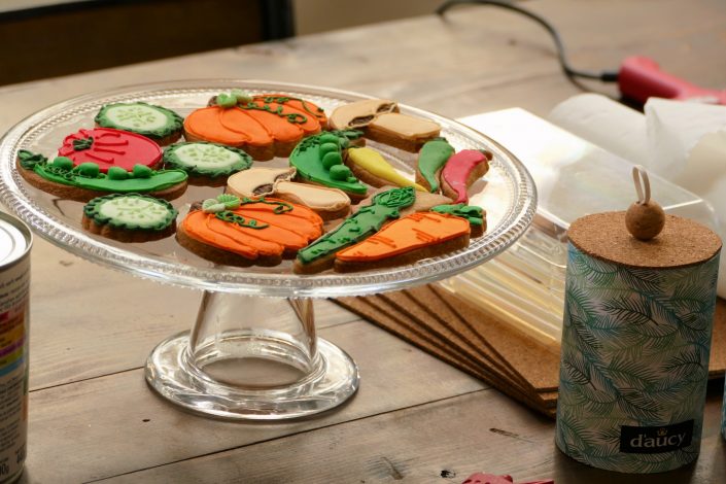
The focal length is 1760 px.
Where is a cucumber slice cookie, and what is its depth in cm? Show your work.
Location: (130, 217)
Edge pixels: (83, 214), (175, 219)
Apparent size = √((175 − 83)² + (219 − 214)²) = 92 px
Actual size ≈ 4.9 cm
Depth = focal length × actual size ÷ apparent size = 1760 × 4.9 ÷ 92 = 93.7 cm
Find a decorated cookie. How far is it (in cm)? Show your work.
Location: (96, 180)
Edge pixels: (20, 172), (184, 186)
Apparent size = √((184 − 20)² + (186 − 172)²) = 165 px
Actual size ≈ 9.2 cm
Depth = focal length × actual size ÷ apparent size = 1760 × 9.2 ÷ 165 = 98.1 cm
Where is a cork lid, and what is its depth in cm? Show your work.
Location: (640, 251)
Edge pixels: (567, 235), (720, 248)
Apparent size = √((720 − 567)² + (248 − 235)²) = 154 px
Actual size ≈ 8.0 cm
Depth = focal length × actual size ÷ apparent size = 1760 × 8.0 ÷ 154 = 91.4 cm
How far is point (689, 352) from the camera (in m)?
0.92
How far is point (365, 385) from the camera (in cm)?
102.5
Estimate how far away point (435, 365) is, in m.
1.04
